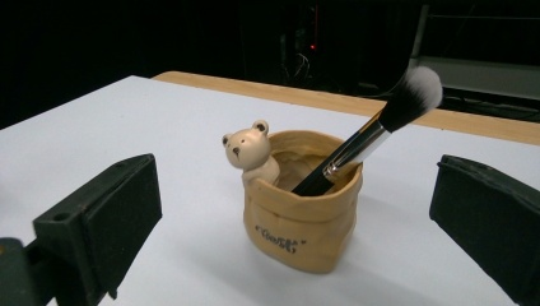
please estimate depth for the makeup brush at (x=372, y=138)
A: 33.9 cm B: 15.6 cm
B
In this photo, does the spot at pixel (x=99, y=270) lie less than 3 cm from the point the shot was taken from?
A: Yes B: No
B
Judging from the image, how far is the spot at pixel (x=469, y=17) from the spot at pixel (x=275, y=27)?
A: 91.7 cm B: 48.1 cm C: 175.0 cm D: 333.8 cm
A
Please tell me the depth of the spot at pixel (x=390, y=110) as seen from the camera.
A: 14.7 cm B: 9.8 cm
A
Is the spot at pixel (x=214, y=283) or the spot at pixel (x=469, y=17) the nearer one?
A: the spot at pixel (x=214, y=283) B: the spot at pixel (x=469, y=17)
A
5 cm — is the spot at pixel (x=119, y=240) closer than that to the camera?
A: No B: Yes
A
